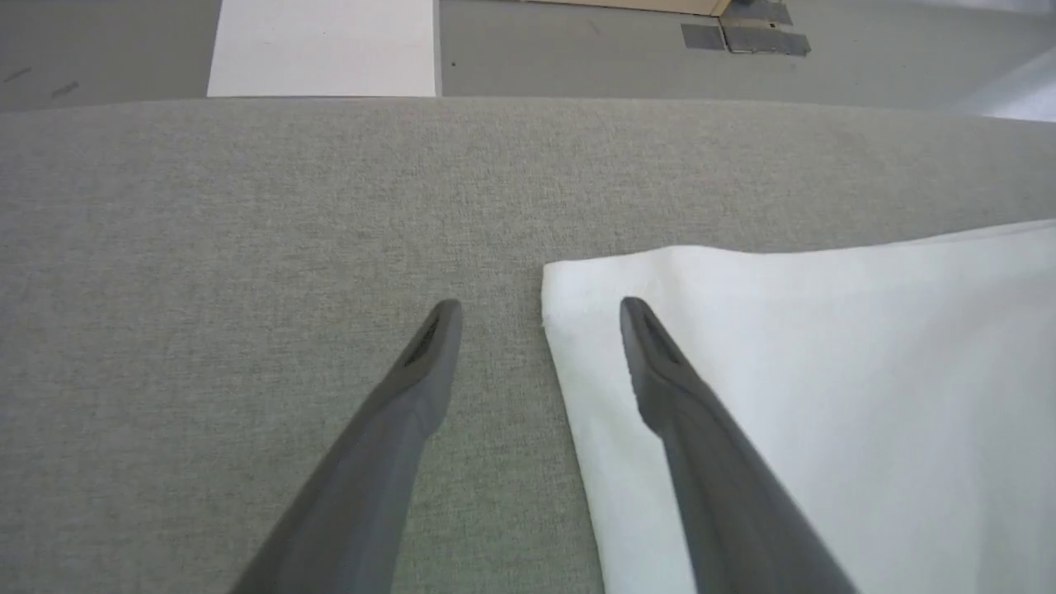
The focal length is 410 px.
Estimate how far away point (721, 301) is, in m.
0.162
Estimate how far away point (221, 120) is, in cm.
17.2
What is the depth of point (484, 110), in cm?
18.7
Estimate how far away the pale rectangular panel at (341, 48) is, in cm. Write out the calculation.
True size ~ 23.5 cm
Opposite edges: (213, 48), (440, 48)
Apparent size = 440 - 213 = 227 px
Depth = focal length * true size / apparent size = 410 * 23.5 / 227 = 42.4 cm
